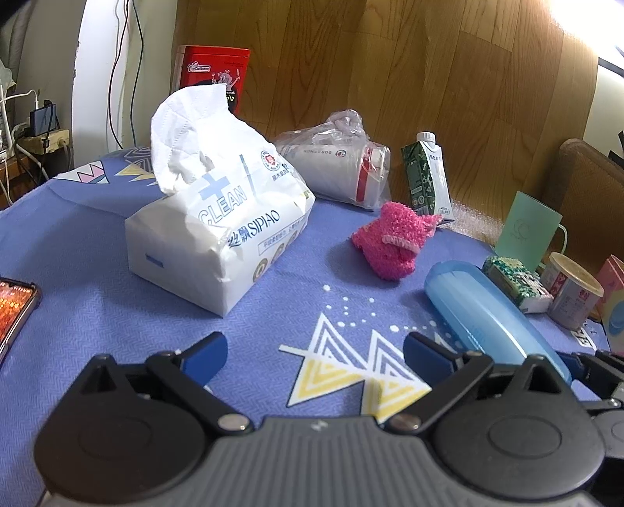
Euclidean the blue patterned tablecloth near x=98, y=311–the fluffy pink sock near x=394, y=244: 8in
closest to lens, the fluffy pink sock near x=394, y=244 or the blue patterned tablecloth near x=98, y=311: the blue patterned tablecloth
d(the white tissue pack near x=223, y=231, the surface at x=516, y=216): 15in
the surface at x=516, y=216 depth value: 13in
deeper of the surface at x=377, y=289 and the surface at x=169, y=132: the surface at x=377, y=289
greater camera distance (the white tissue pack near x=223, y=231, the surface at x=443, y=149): the surface at x=443, y=149
